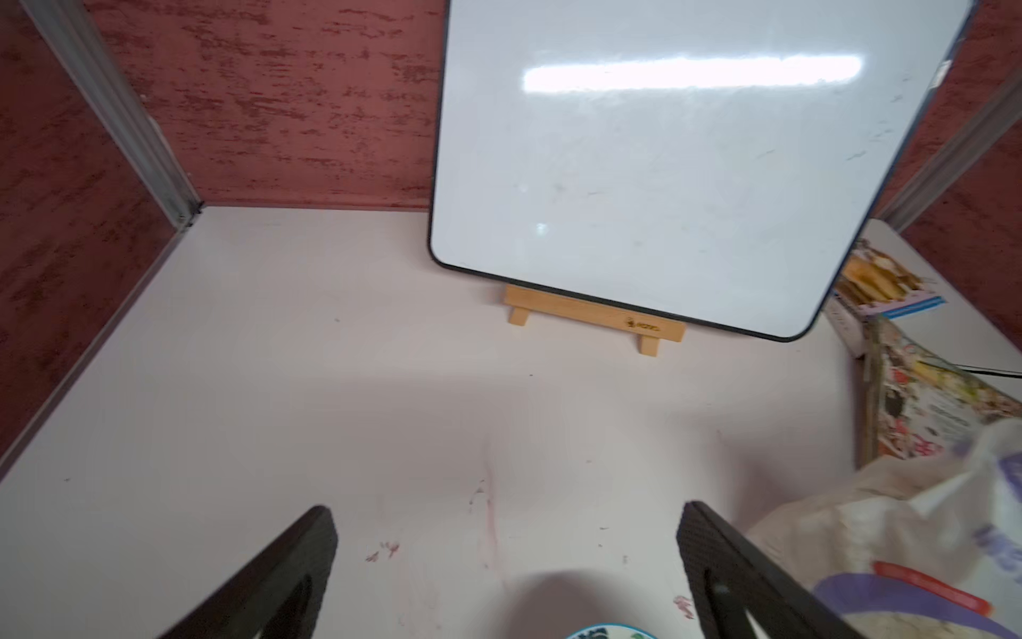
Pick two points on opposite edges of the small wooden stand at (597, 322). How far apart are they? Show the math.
True size ≈ 18.6 cm
Edges: (504, 301), (677, 341)
Apparent size = √((677 - 504)² + (341 - 301)²) = 178 px
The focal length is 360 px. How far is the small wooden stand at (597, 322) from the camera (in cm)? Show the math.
Depth = focal length × true size / apparent size = 360 × 18.6 / 178 = 37.6 cm
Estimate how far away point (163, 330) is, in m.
0.38
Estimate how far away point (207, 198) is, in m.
0.55
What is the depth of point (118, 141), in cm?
44.6
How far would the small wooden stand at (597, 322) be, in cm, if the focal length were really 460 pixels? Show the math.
Depth = focal length × true size / apparent size = 460 × 18.6 / 178 = 48.1 cm
